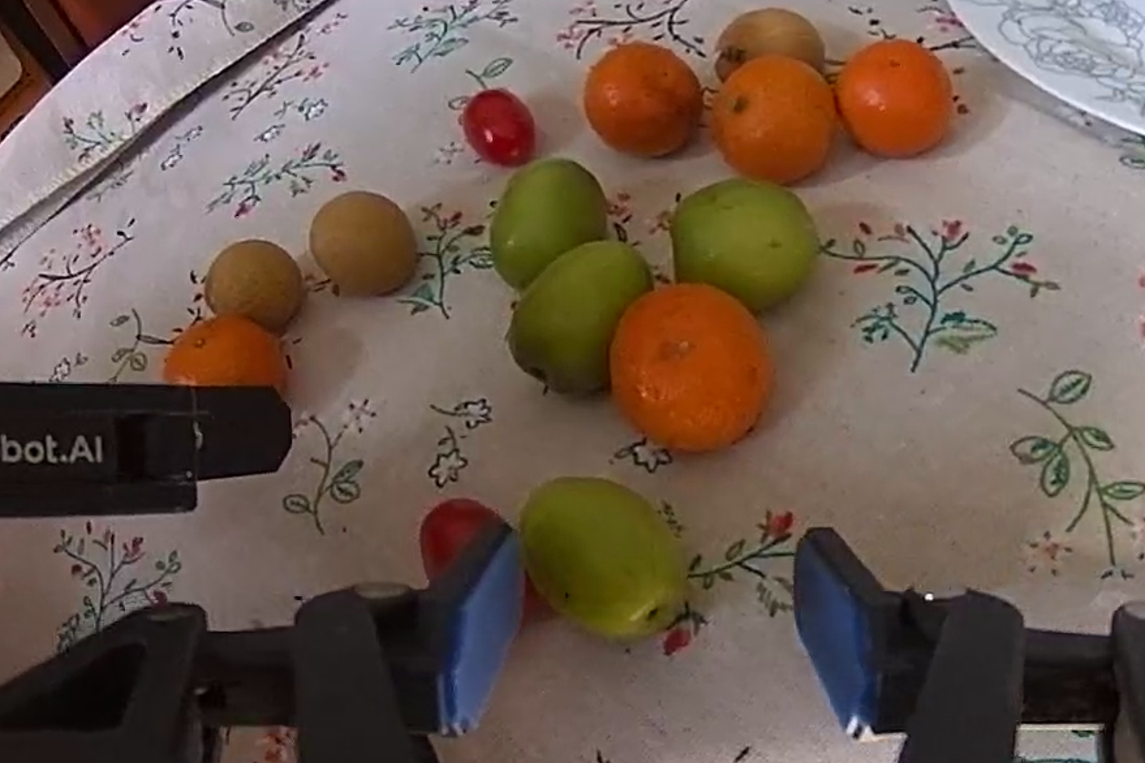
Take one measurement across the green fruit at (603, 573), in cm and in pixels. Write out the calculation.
Actual size ≈ 3.0 cm
Opposite edges: (603, 479), (603, 634)
Apparent size = 634 − 479 = 155 px
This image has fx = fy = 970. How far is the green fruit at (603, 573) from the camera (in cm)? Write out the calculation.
Depth = focal length × actual size ÷ apparent size = 970 × 3.0 ÷ 155 = 18.8 cm
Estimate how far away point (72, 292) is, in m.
0.308
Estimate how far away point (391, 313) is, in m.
0.258
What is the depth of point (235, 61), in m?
0.382
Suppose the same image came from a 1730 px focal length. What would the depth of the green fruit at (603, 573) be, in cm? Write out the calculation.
Depth = focal length × actual size ÷ apparent size = 1730 × 3.0 ÷ 155 = 33.5 cm
